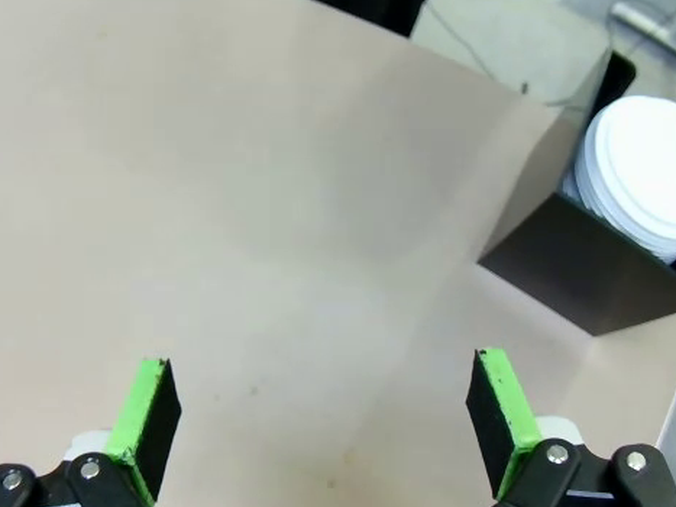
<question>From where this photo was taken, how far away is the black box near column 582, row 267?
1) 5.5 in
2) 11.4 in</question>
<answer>2</answer>
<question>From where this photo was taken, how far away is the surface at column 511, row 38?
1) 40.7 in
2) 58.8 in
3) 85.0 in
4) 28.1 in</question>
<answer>2</answer>
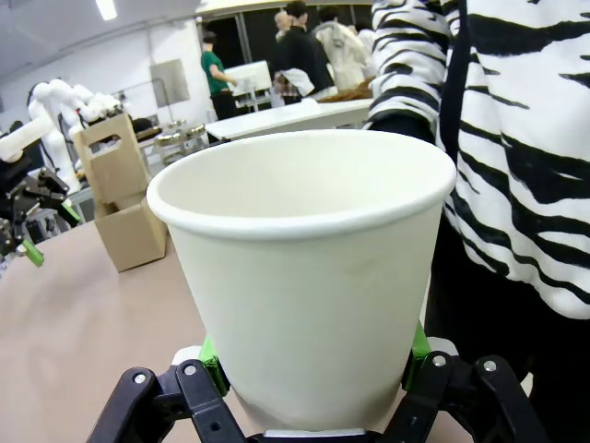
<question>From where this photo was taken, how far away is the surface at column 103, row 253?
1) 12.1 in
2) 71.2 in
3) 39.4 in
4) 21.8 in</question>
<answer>4</answer>
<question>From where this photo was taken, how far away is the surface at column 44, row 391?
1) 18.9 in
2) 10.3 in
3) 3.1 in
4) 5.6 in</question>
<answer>2</answer>
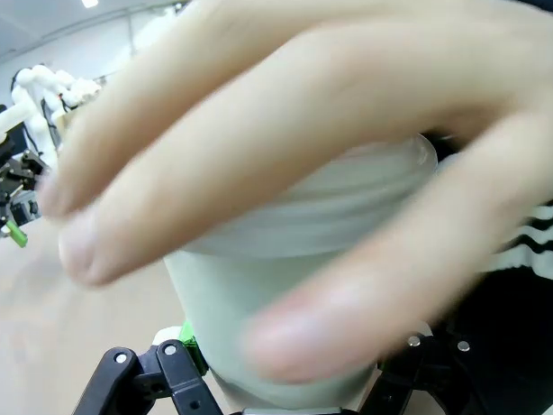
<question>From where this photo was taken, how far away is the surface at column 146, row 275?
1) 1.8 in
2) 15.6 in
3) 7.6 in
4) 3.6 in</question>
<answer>2</answer>
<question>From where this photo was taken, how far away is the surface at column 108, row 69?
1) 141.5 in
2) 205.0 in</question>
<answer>2</answer>
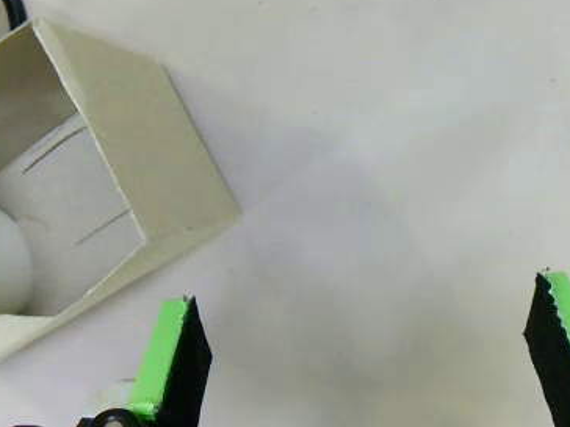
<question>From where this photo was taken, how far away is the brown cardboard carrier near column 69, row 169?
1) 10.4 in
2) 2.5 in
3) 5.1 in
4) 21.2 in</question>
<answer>1</answer>
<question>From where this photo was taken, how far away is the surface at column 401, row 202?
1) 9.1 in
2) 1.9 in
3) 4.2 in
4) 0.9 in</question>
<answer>1</answer>
